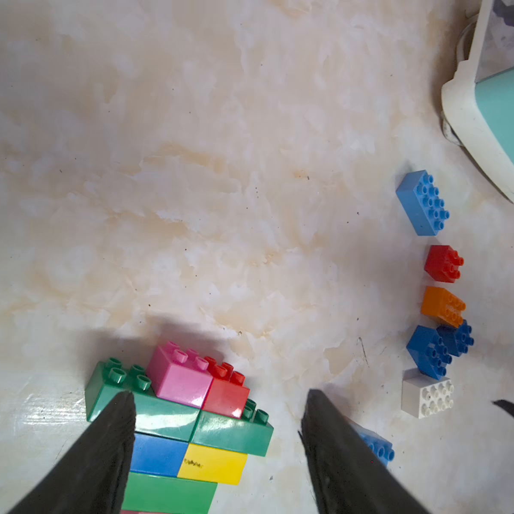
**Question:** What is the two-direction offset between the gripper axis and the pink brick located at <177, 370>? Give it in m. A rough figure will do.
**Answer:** To line the gripper up with the pink brick located at <177, 370> in its own frame, it should move 0.02 m left and 0.05 m down.

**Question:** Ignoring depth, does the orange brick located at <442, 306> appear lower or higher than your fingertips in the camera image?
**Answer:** The orange brick located at <442, 306> is higher in the camera image.

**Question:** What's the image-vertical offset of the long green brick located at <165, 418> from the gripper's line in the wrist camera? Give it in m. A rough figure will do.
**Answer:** The long green brick located at <165, 418> is 0.07 m down.

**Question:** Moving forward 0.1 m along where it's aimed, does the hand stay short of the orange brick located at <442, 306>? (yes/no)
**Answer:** yes

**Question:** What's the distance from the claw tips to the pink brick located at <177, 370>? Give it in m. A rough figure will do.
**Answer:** I estimate 0.08 m.

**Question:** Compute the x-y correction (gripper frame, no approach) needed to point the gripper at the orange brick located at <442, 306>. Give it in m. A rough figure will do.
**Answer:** In the tool frame, pointing the fingers straight at the orange brick located at <442, 306> calls for a shift of 0.26 m right and 0.12 m down.

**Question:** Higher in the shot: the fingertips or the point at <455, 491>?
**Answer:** In the shot, the fingertips appear higher than the point at <455, 491>.

